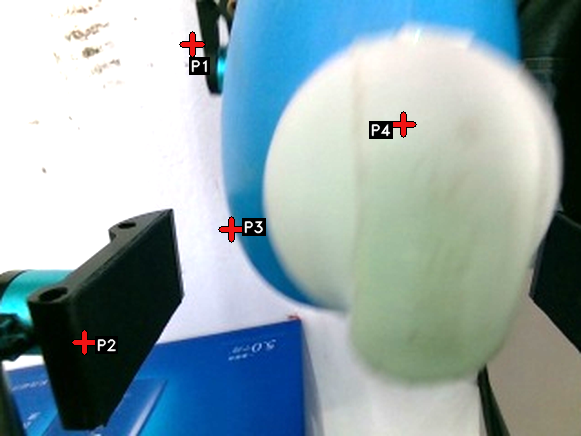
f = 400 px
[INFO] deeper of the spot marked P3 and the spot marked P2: The spot marked P3.
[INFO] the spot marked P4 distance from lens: 8.4 cm.
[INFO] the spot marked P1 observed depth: 26.0 cm.
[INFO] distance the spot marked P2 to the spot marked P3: 23.0 cm.
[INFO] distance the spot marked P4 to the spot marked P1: 21.6 cm.
